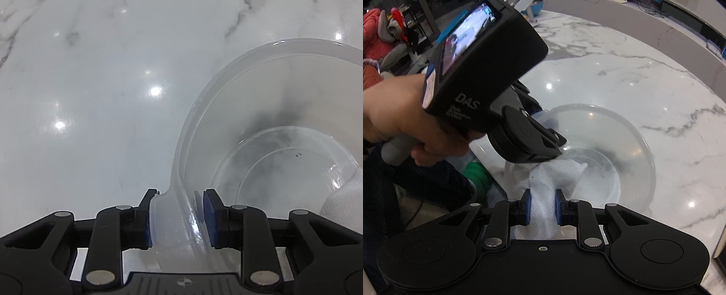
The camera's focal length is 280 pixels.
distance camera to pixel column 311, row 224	8.6 cm
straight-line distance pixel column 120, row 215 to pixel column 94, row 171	10.3 cm
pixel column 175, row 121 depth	20.5 cm
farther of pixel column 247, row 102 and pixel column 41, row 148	Pixel column 41, row 148
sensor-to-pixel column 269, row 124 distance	19.4 cm
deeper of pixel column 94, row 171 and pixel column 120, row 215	Pixel column 94, row 171
